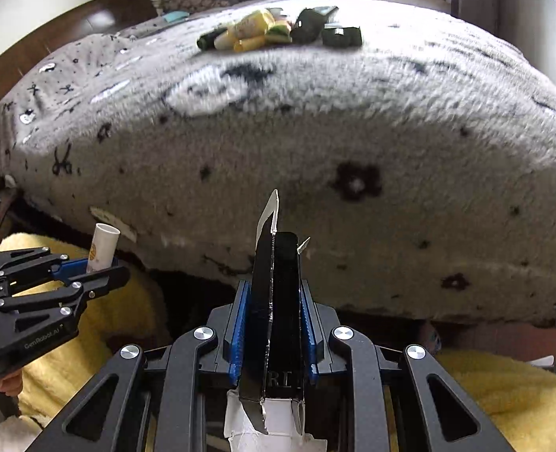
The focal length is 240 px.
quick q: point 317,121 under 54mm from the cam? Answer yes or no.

No.

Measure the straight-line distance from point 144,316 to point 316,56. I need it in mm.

473mm.

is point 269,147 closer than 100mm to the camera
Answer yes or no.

No.

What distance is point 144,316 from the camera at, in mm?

384mm.

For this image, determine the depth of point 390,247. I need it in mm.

150mm.

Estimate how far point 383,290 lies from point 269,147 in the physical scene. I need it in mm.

149mm.

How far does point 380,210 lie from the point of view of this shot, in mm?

135mm.

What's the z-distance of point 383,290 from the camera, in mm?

191mm.

